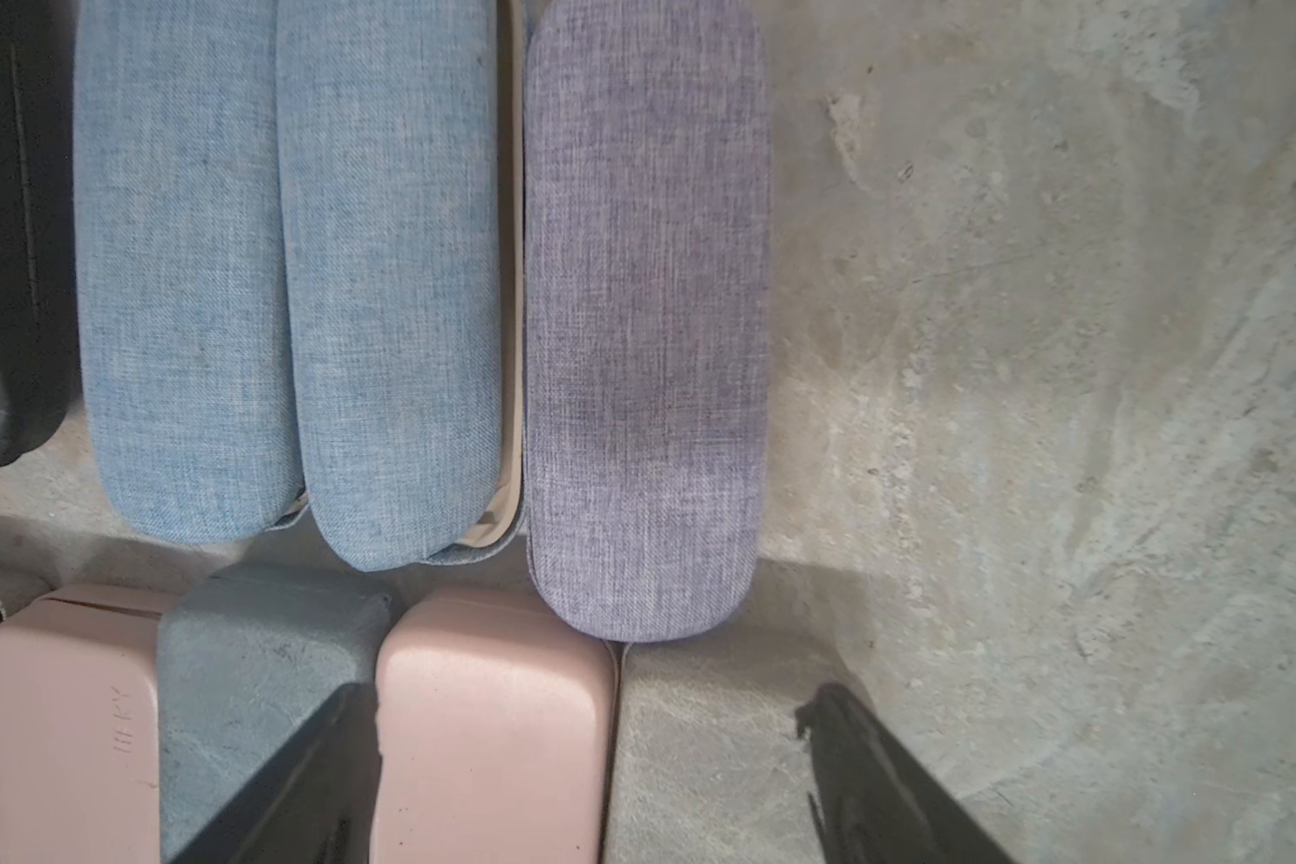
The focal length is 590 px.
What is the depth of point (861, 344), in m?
0.168
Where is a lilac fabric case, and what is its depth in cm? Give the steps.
Location: (644, 61)
Edges: (528, 302), (767, 302)
Apparent size = 767 - 528 = 239 px
True size ~ 5.8 cm
Distance = focal length * true size / apparent size = 590 * 5.8 / 239 = 14.3 cm
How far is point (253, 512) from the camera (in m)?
0.168
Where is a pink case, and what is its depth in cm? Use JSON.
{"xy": [69, 693], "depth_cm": 18.4}
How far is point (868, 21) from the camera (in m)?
0.158
